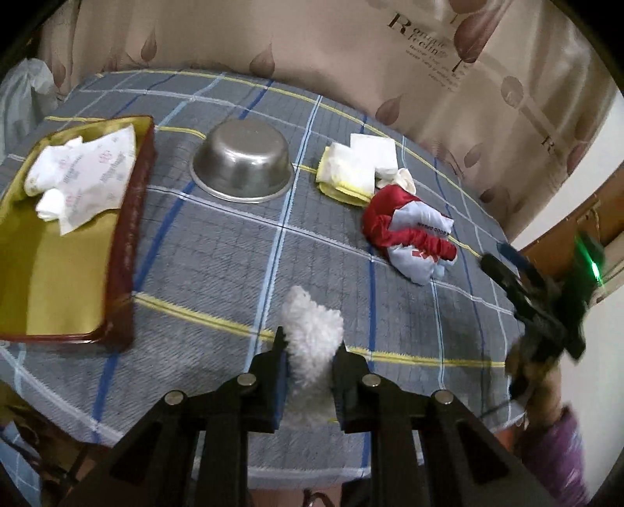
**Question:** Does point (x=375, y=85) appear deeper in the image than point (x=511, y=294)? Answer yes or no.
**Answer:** Yes.

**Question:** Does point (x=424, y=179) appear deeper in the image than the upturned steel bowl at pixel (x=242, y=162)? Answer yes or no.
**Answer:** Yes.

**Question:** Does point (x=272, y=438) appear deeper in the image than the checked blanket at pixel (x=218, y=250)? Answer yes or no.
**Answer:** No.

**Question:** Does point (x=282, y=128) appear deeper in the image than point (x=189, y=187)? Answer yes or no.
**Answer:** Yes.

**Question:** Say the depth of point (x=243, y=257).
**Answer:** About 20.5 centimeters.

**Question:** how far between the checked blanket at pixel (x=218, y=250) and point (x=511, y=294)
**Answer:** About 26.5 centimeters.

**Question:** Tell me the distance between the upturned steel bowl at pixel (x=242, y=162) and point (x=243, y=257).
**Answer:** About 9.6 centimeters.

